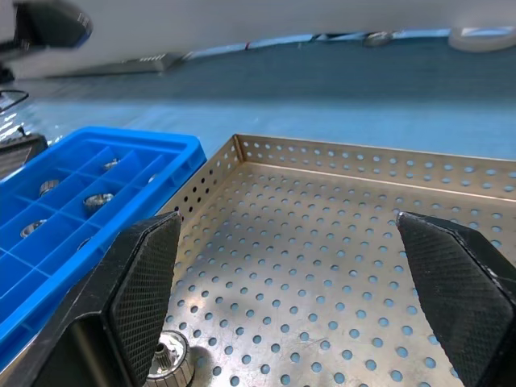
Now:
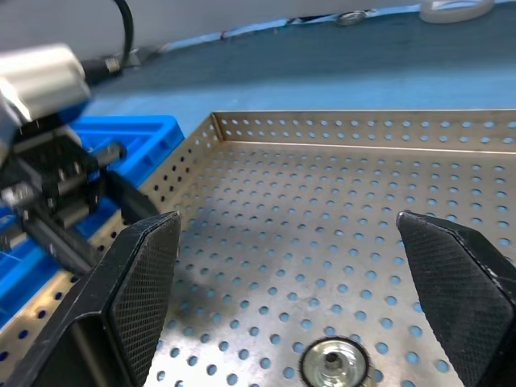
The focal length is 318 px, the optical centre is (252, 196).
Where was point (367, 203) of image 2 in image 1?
[383, 244]
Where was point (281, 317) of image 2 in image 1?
[292, 356]
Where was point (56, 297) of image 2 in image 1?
hidden
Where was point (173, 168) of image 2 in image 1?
[194, 190]
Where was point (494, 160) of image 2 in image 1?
out of view
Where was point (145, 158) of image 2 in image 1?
[169, 179]
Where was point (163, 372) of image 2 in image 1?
out of view
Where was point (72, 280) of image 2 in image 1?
hidden
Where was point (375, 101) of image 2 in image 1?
[397, 133]
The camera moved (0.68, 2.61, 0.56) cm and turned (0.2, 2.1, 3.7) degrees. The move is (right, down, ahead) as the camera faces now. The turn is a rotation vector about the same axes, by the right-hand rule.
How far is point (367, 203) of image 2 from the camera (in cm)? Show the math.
Match in image 1: (383, 244)
Lens distortion: small
Corrected for the turn = (383, 244) rotated by (-0.2, -2.1, -3.7) degrees = (372, 236)
Shift in y = 236 - 203 = 33 px
Pixels from centre = 236 - 196 = 40 px
Depth = (focal length × move down - pixels from centre × move ahead) / shift = (318 × 2.61 - 40 × 0.56) / 33 = (829.98 - 22.4) / 33 = 807.58 / 33 = 24.5 cm
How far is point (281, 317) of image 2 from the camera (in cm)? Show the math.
Match in image 1: (292, 356)
Lens distortion: small
Corrected for the turn = (292, 356) rotated by (-0.2, -2.1, -3.7) degrees = (291, 354)
Shift in y = 354 - 317 = 37 px
Pixels from centre = 354 - 196 = 158 px
Depth = (focal length × move down - pixels from centre × move ahead) / shift = (318 × 2.61 - 158 × 0.56) / 37 = (829.98 - 88.48) / 37 = 741.5 / 37 = 20.0 cm
